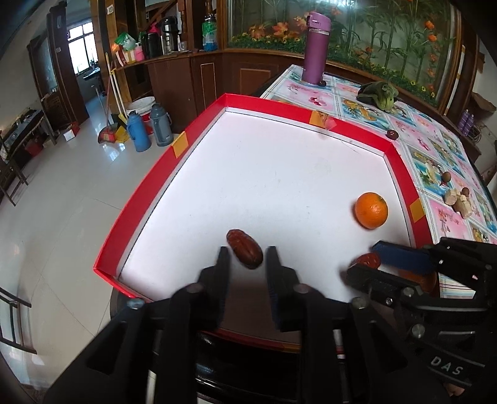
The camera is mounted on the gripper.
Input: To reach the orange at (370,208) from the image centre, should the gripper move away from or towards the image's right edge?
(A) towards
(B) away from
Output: A
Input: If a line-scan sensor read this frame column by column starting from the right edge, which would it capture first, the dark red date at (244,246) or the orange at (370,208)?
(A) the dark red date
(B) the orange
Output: B
